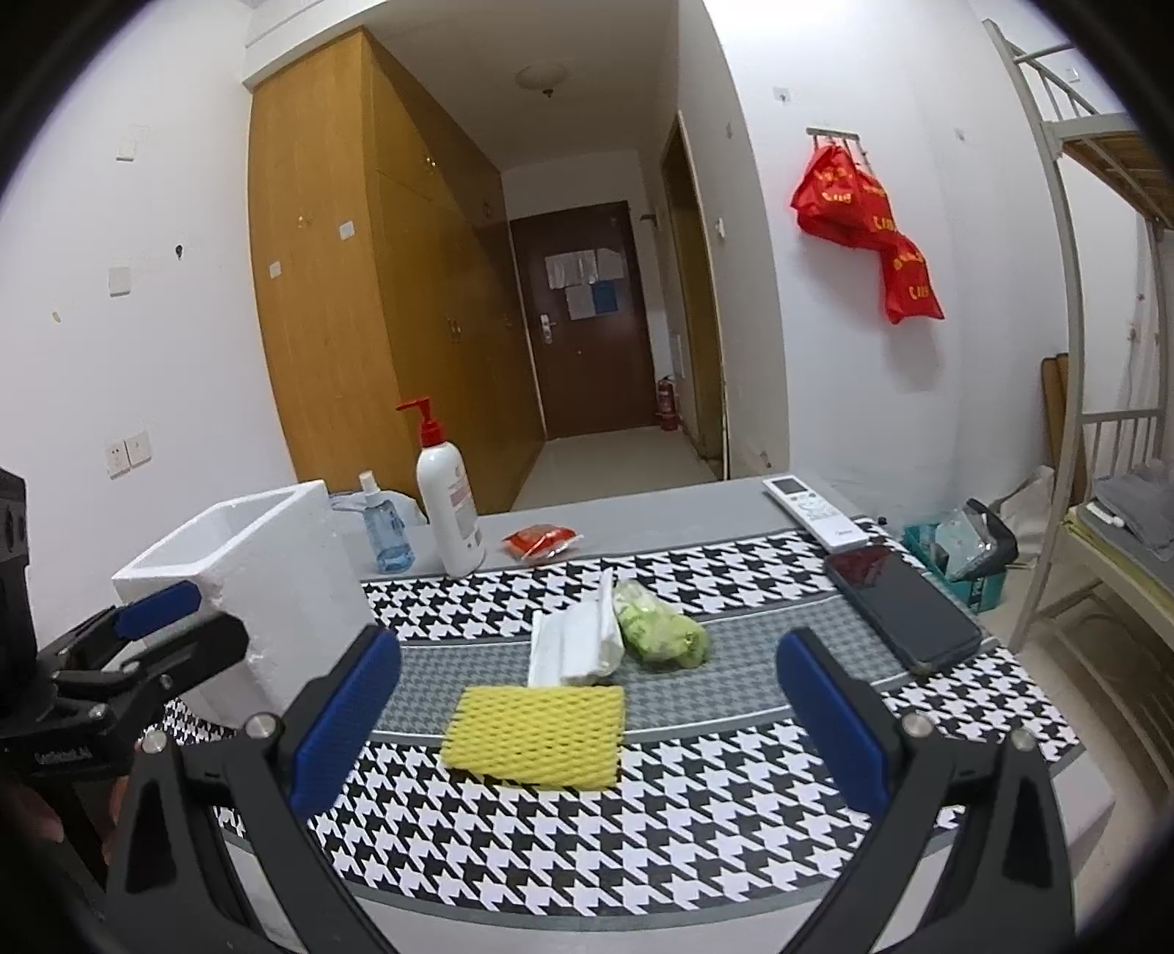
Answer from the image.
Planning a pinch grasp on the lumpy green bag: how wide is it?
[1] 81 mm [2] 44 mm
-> [2]
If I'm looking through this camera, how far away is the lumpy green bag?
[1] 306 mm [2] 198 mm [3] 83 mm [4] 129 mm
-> [1]
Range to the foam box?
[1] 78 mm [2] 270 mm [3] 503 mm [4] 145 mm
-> [2]
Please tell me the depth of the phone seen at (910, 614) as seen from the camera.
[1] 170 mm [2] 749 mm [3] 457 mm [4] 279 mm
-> [4]
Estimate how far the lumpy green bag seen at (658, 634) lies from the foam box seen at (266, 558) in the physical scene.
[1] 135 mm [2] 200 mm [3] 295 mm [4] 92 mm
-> [3]
